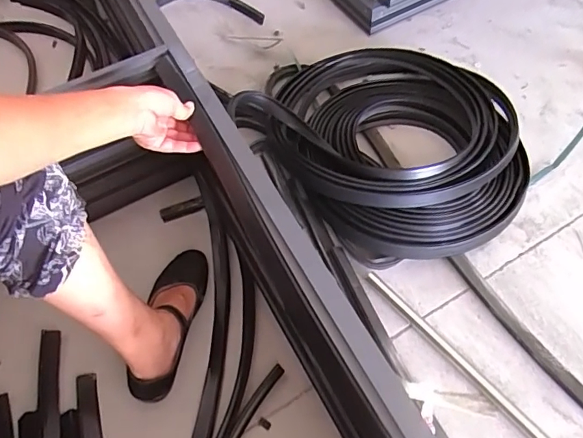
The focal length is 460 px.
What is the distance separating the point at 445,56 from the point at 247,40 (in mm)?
490

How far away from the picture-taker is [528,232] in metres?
0.854

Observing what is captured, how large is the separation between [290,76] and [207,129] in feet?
1.563

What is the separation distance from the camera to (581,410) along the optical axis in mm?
712

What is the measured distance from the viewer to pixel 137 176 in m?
0.941

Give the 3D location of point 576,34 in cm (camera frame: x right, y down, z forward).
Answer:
(67.9, -43.9, 107.3)

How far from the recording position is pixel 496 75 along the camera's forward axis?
3.431ft

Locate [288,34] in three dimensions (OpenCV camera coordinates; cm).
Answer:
(-0.8, -48.2, 118.2)

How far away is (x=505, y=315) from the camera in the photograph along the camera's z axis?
77.6cm

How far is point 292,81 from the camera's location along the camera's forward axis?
1041 millimetres

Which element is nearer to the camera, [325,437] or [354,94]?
[325,437]

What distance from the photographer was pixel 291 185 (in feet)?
2.962

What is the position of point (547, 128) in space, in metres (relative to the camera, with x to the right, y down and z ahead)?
(0.539, -0.191, 0.959)

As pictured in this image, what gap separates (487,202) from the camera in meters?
0.832

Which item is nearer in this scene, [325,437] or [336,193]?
[325,437]

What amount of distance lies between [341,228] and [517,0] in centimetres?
80.9

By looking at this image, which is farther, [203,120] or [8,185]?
[203,120]

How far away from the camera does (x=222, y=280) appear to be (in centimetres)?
84.5

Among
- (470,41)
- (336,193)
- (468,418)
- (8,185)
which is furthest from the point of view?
(470,41)

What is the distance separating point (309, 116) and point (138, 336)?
571mm

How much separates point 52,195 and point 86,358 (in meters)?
0.393

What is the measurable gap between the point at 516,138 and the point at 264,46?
623 millimetres

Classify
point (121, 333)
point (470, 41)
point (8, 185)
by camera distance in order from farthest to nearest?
1. point (470, 41)
2. point (121, 333)
3. point (8, 185)
